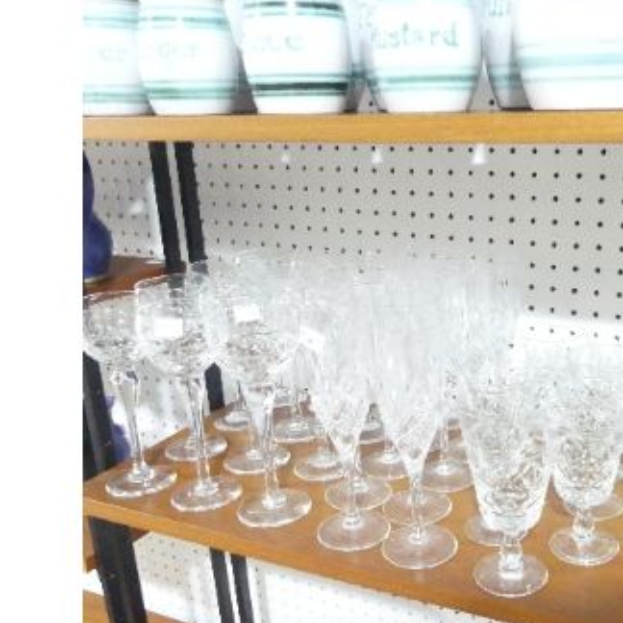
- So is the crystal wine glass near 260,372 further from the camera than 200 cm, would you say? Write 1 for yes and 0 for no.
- 0
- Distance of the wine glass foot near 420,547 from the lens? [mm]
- around 848 mm
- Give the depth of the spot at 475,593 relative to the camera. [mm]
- around 796 mm
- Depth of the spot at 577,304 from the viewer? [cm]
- around 96.8 cm
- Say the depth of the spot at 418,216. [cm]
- around 100.9 cm
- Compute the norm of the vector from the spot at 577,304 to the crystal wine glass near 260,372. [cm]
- around 26.1 cm
